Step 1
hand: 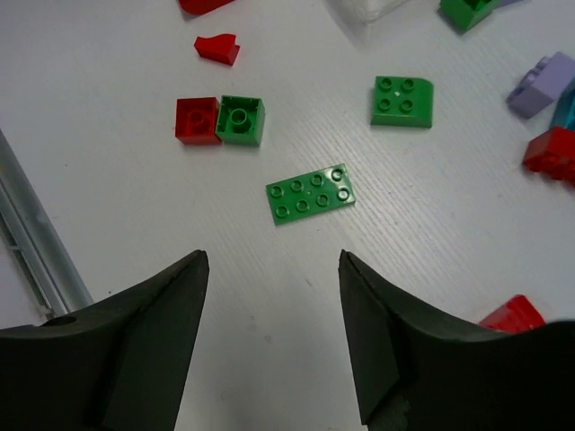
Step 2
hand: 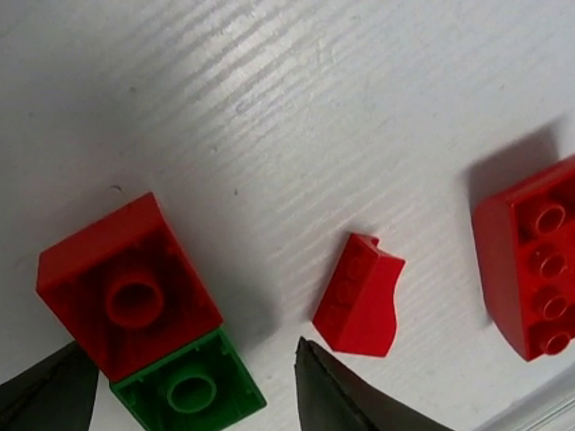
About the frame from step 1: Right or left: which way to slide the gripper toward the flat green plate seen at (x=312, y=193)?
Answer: Right, judging by the image.
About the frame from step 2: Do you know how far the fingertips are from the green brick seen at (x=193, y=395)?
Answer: 1.3 centimeters from the fingertips.
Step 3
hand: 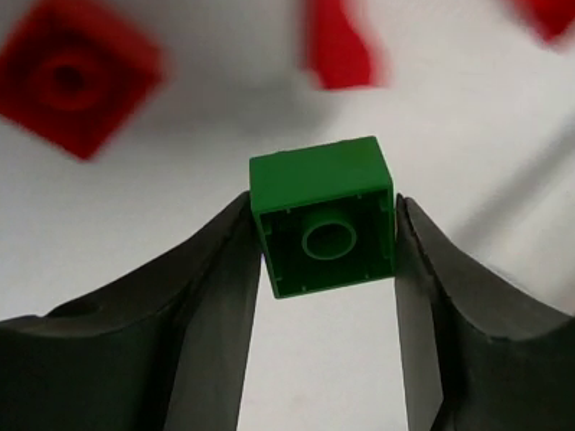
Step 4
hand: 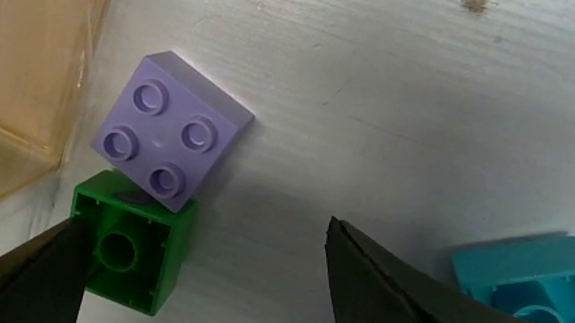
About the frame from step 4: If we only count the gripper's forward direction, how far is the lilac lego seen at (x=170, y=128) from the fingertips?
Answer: 1.7 centimeters along the approach axis.
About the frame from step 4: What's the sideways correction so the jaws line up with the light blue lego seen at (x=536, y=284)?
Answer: For the light blue lego seen at (x=536, y=284): 8.1 centimeters to the right.
